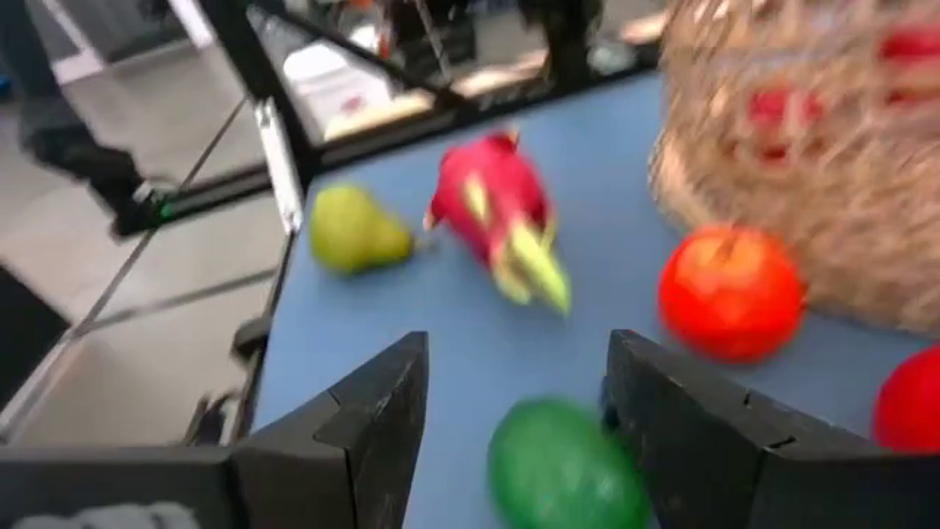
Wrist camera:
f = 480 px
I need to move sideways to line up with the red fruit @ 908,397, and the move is 16.9 cm right.
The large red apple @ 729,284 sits 18.7 cm from the gripper's fingertips.
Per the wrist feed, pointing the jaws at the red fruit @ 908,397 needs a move down.
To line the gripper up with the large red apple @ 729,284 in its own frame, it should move 12.4 cm right and 4.0 cm down.
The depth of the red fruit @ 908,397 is 19.4 cm.
